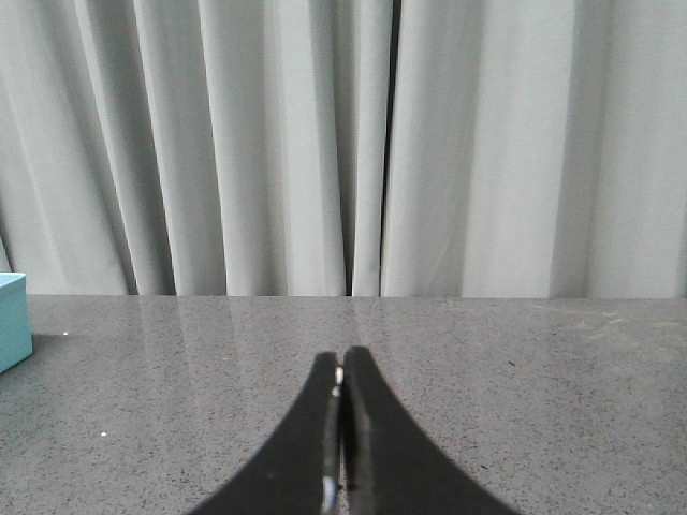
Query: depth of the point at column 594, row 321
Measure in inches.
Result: Approximately 26.2in.
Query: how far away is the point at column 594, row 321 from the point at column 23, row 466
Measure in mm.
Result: Approximately 632mm.
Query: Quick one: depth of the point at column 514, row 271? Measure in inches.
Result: Approximately 29.7in.
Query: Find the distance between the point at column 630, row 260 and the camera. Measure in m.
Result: Approximately 0.732m.
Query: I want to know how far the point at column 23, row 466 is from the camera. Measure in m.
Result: Approximately 0.453m.
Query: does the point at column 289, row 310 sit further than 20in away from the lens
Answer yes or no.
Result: Yes.
